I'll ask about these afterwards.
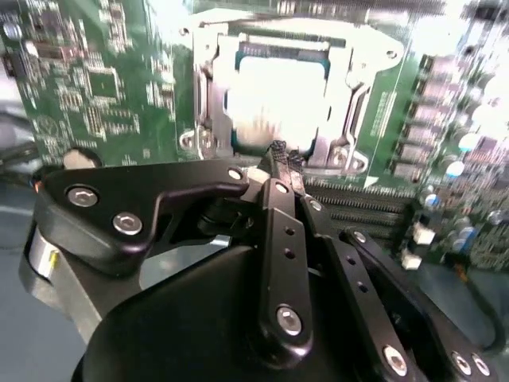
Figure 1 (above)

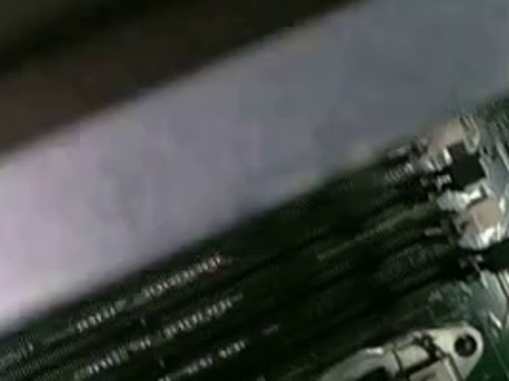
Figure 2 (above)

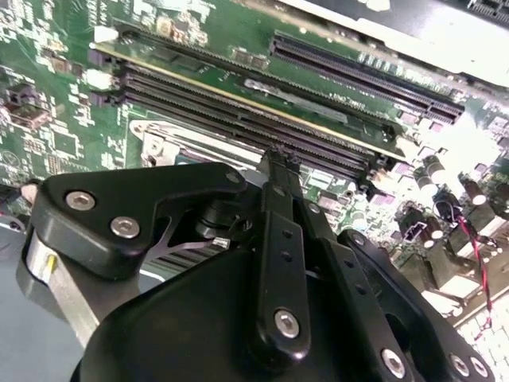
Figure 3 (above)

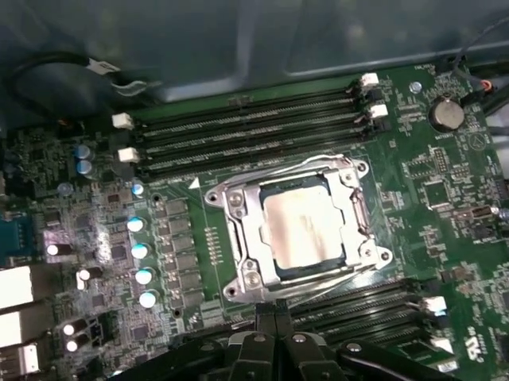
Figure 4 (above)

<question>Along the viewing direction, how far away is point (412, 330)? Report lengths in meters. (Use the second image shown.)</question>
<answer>about 0.183 meters</answer>
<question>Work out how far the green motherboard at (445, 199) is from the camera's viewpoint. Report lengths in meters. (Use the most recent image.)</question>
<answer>about 0.200 meters</answer>
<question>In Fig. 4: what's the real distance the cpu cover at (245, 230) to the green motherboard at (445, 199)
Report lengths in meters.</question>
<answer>about 0.130 meters</answer>
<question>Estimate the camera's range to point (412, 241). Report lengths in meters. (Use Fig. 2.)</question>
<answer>about 0.182 meters</answer>
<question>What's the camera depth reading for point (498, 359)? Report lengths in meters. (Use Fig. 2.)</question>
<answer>about 0.187 meters</answer>
